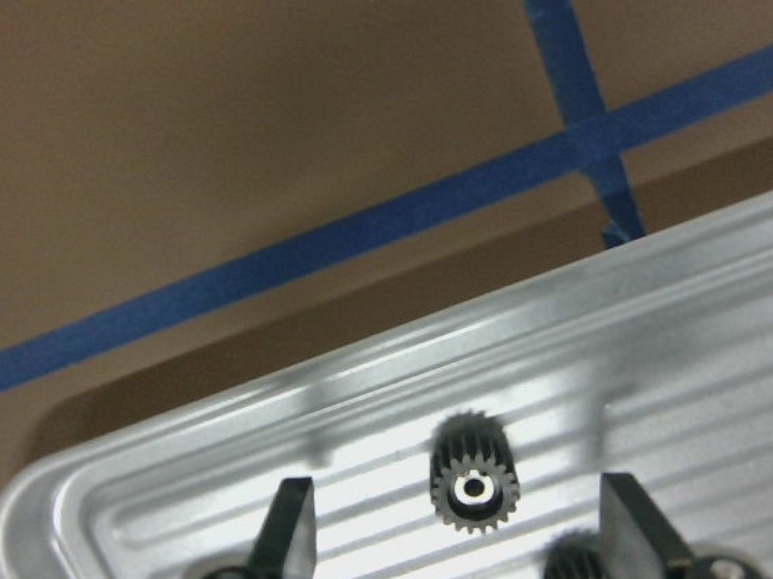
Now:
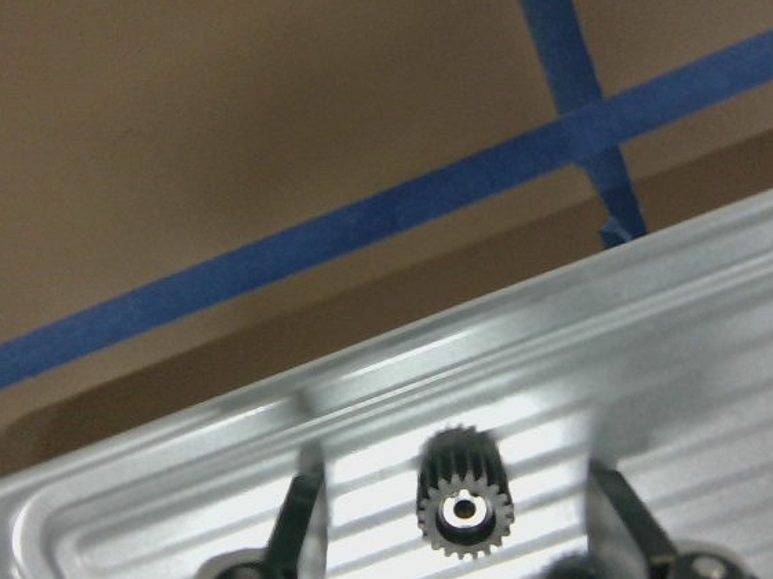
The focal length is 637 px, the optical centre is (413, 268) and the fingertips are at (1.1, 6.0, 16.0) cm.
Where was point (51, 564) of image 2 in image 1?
[89, 538]
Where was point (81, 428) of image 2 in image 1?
[122, 409]
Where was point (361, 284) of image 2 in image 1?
[379, 281]
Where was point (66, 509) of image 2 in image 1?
[104, 486]
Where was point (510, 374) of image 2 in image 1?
[517, 363]
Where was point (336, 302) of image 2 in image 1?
[355, 297]
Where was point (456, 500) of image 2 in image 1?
[466, 479]
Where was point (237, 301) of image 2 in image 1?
[263, 295]
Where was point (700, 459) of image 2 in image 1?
[692, 444]
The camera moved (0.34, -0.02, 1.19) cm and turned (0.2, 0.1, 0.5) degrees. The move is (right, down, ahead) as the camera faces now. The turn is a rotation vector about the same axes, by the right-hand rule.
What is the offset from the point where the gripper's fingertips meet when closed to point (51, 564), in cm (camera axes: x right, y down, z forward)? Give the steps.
Same point in image 1: (89, 538)
Lens distortion: small
Corrected for the turn = (89, 538) rotated by (-0.2, -0.1, -0.5) degrees = (89, 544)
Parallax in x = 89 − 51 = 38 px
Pixels from centre = 89 − 413 = -324 px
Depth = (focal length × move right − pixels from centre × move ahead) / parallax = (637 × 0.34 − (-324) × 1.19) / 38 = (216.58 − (-385.56)) / 38 = 602.14 / 38 = 15.8 cm
Right of the camera = (x − centre x) × depth / focal length = (51 − 413) × 15.8 / 637 = -9.0 cm
Down from the camera = (y − centre y) × depth / focal length = (564 − 268) × 15.8 / 637 = 7.3 cm
From the fingertips = (right, down, depth) − fingertips = (-9.0, 7.3, 15.8) − (1.1, 6.0, 16.0) = (-10.1, 1.3, -0.2) cm
Between the fingers? no
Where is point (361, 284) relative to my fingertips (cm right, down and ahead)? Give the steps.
Same point in image 1: (379, 281)
Lens distortion: small
Corrected for the turn = (379, 281) rotated by (-0.2, -0.1, -0.5) degrees = (378, 284)
Parallax in x = 378 − 361 = 17 px
Pixels from centre = 378 − 413 = -35 px
Depth = (focal length × move right − pixels from centre × move ahead) / parallax = (637 × 0.34 − (-35) × 1.19) / 17 = (216.58 − (-41.65)) / 17 = 258.23 / 17 = 15.2 cm
Right of the camera = (x − centre x) × depth / focal length = (361 − 413) × 15.2 / 637 = -1.2 cm
Down from the camera = (y − centre y) × depth / focal length = (284 − 268) × 15.2 / 637 = 0.4 cm
From the fingertips = (right, down, depth) − fingertips = (-1.2, 0.4, 15.2) − (1.1, 6.0, 16.0) = (-2.3, -5.6, -0.8) cm
Between the fingers? no
